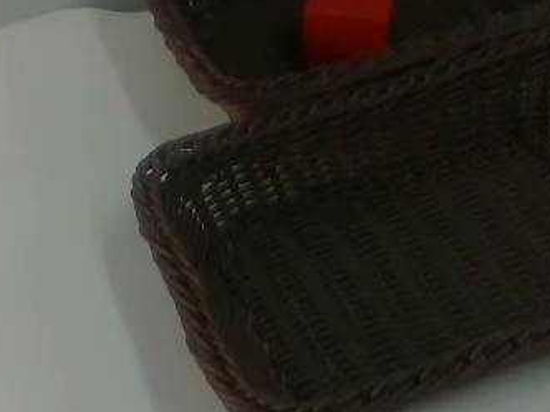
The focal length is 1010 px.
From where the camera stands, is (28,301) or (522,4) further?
(522,4)

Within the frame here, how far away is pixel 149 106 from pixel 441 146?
0.19 metres

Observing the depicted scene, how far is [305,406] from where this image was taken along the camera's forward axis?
0.42 metres

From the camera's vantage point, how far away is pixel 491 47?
0.58 meters

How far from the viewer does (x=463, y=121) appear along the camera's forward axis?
58.6 centimetres

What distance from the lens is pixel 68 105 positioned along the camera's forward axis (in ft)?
2.17

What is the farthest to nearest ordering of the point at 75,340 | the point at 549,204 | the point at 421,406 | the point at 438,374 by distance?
1. the point at 549,204
2. the point at 75,340
3. the point at 421,406
4. the point at 438,374

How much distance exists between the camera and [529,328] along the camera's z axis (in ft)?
1.48

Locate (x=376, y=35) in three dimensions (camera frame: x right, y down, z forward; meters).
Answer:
(0.060, -0.100, 0.607)

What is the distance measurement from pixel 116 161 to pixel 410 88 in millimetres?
184

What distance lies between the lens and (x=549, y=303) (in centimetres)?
52.2

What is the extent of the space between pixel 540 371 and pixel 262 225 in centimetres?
16.7

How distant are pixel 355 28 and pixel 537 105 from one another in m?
0.12

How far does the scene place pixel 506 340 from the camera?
0.45 meters

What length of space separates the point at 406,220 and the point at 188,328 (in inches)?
6.39

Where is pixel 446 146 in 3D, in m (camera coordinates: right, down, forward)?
(0.099, -0.034, 0.591)

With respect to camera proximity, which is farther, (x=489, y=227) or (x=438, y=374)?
(x=489, y=227)

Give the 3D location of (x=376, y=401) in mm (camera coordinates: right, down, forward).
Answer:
(44, 83, 429)

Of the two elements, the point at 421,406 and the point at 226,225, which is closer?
the point at 421,406

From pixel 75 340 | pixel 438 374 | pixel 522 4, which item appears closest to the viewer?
pixel 438 374

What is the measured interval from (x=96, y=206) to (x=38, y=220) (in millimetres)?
34

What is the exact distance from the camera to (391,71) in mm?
570

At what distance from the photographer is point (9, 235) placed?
584mm
